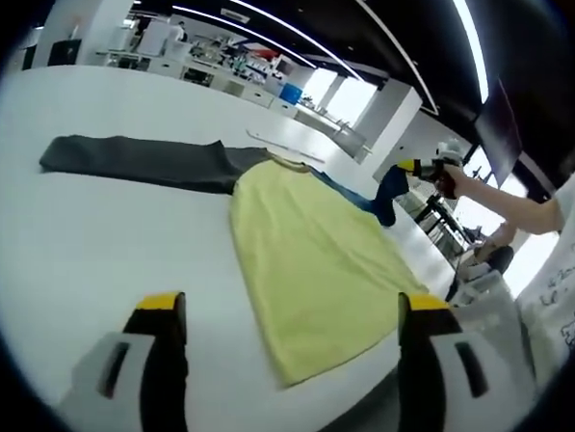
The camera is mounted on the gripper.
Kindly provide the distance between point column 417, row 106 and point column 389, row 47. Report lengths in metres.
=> ~1.787 m
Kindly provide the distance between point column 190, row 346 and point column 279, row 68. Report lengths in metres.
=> ~5.890 m
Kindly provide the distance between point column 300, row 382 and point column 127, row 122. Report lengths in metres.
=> ~0.470 m
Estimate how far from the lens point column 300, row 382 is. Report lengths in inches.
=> It's 5.0 in away.
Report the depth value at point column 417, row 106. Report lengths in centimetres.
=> Depth: 364.4 cm.
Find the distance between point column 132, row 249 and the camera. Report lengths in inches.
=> I'd say 5.6 in.
